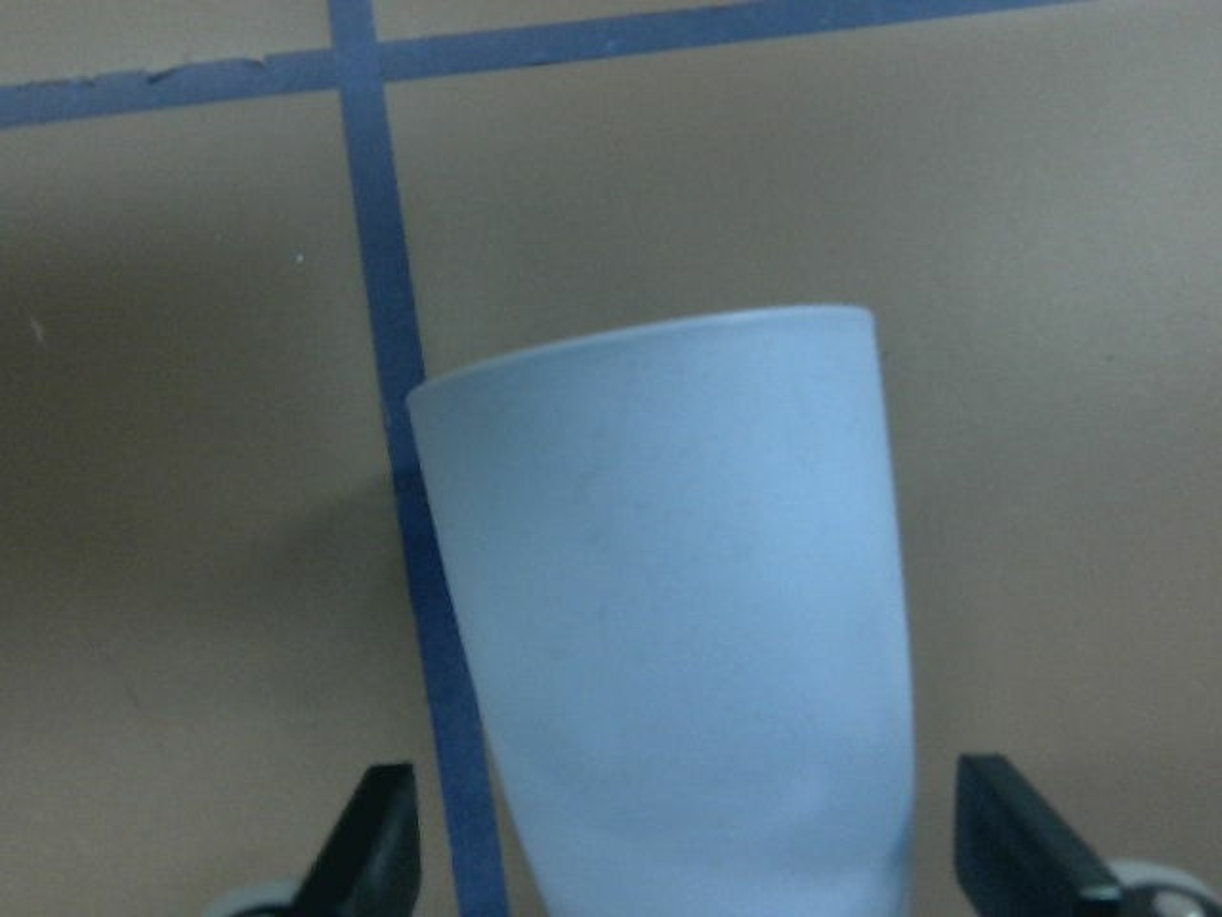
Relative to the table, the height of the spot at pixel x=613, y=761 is 53 millimeters.
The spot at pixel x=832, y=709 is 55 millimeters above the table.
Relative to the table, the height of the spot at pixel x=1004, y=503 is 0 millimeters.
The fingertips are 56 millimeters off the table.
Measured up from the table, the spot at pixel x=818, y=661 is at 57 millimeters.
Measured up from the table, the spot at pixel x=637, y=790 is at 53 millimeters.
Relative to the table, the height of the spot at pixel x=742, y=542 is 63 millimeters.
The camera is 218 millimeters above the table.
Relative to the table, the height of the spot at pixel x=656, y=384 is 66 millimeters.
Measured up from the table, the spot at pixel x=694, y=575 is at 62 millimeters.
